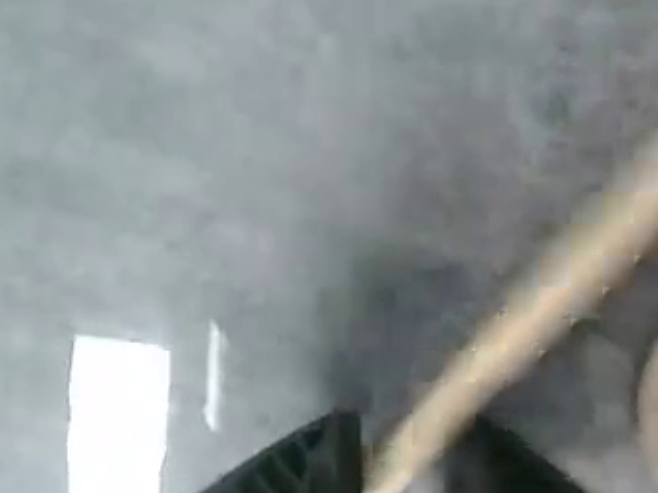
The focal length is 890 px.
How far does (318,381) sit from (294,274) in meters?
0.014

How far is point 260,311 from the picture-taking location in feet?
0.366

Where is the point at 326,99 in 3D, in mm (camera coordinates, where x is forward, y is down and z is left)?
(103, -17, 0)

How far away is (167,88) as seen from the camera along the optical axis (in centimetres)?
10.6

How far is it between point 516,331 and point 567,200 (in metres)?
0.017

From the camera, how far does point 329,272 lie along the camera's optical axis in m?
0.109

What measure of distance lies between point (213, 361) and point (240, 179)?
2.4 cm

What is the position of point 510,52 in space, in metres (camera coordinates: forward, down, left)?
(0.099, -0.022, -0.020)

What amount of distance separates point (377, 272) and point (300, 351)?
14mm

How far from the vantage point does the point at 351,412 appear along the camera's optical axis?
0.113 metres

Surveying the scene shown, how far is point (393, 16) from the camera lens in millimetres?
100

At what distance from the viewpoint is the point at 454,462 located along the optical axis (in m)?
0.114

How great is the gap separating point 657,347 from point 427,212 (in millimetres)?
33

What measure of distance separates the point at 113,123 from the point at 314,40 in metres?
0.025

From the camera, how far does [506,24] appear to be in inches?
3.87

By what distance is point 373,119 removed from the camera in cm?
10.3

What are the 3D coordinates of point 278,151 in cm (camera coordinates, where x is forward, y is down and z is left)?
(10.6, -1.1, 0.6)

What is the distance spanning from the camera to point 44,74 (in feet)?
0.351
